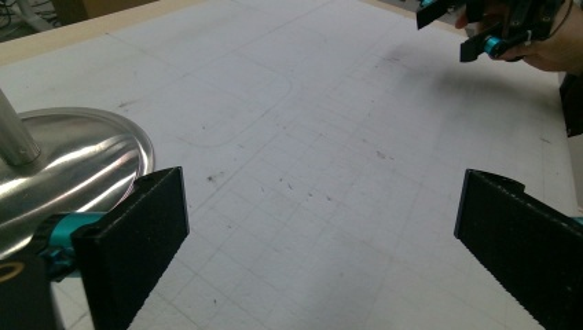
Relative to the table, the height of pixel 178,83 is 0.000 m.
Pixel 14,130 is 0.040 m above the table.
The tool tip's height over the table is 0.087 m.
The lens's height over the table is 0.172 m.
